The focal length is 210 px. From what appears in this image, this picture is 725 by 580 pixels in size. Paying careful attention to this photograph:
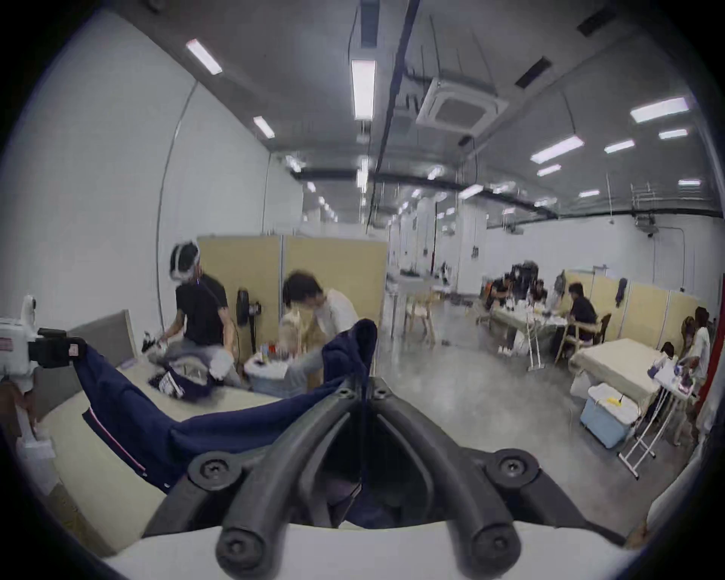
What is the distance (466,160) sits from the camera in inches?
201.98

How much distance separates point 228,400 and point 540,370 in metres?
3.412

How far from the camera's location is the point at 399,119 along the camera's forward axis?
4942 mm

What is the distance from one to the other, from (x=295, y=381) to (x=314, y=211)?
6721mm

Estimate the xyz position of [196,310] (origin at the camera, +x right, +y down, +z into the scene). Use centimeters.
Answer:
(-114.9, 14.0, 120.0)

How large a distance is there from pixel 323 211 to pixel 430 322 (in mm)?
5578

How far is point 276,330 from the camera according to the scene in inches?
79.28

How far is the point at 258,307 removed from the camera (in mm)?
1898

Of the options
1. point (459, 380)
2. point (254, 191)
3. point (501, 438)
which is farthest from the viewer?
point (254, 191)

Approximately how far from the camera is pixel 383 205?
7.140 metres

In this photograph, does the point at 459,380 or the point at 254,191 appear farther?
the point at 254,191

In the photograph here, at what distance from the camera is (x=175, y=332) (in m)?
1.192

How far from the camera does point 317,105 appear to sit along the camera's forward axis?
4.340m

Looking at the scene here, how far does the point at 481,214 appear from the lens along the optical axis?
22.374 feet

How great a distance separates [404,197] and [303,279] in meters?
6.774

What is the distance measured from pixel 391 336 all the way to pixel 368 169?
5326 millimetres

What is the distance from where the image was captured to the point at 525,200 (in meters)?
6.342

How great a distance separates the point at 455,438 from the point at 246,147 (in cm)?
423.8

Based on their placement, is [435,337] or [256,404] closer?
[256,404]

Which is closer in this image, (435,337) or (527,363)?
(527,363)

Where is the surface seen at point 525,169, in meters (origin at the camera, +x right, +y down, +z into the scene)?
(6.148, -4.566, 5.722)

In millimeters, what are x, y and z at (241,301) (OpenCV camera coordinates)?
(-1093, 97, 1743)

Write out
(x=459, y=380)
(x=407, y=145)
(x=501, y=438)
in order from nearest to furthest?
(x=501, y=438)
(x=459, y=380)
(x=407, y=145)
